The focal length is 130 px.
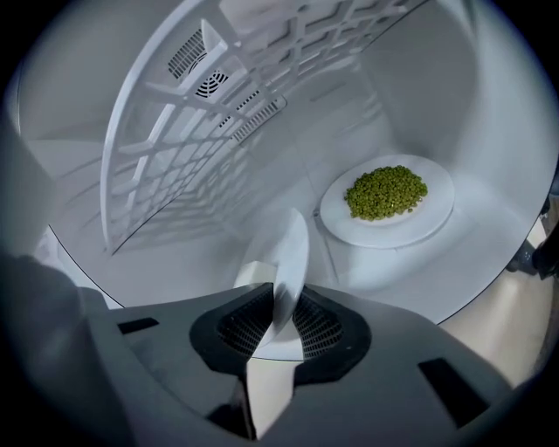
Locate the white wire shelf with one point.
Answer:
(175,166)

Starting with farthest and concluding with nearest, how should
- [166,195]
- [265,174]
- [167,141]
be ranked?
1. [265,174]
2. [166,195]
3. [167,141]

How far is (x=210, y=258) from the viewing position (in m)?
0.20

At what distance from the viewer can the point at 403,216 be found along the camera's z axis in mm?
94

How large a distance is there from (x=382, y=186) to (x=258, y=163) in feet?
0.56

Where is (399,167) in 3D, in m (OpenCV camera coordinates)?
(0.143, -0.065, 0.121)

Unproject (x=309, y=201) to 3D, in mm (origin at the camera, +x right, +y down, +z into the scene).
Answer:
(48, -32, 214)

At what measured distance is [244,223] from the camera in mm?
254

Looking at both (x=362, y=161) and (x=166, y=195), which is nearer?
(x=166, y=195)

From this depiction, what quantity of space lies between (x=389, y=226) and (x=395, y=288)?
0.05m

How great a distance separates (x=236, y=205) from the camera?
236 millimetres

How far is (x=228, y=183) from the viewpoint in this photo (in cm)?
21.5

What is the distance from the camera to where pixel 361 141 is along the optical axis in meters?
0.16

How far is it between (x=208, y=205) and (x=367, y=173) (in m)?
0.27

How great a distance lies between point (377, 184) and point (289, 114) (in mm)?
145

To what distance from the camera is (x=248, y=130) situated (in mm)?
167

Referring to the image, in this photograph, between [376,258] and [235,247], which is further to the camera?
[235,247]

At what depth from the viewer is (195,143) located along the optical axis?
9.8 cm
